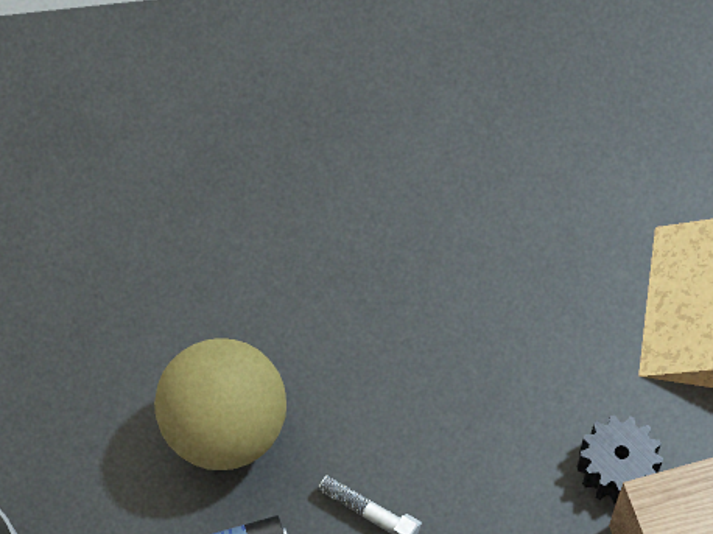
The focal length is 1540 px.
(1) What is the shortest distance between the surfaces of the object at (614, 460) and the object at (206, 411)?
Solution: 127 millimeters.
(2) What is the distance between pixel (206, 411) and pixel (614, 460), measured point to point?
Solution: 174 millimeters.
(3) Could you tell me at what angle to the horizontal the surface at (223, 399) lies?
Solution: 22°.
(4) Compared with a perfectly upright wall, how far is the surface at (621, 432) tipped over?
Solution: 90°.
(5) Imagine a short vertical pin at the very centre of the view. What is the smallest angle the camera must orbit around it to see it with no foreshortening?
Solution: 61°.
